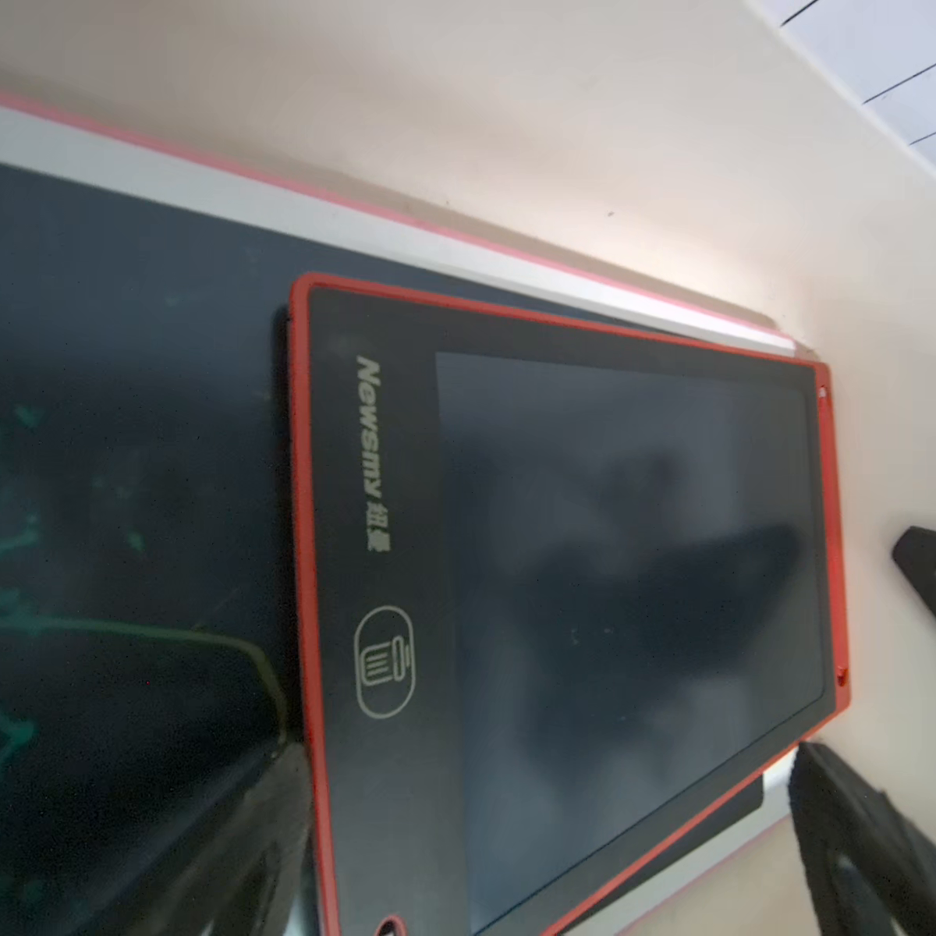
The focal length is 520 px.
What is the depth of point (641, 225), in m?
0.16
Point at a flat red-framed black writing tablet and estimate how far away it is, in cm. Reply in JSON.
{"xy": [573, 567], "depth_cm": 14.0}
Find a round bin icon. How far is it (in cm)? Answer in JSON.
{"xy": [386, 661], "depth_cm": 10.9}
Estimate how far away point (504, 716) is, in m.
0.12
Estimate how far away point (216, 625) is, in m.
0.10
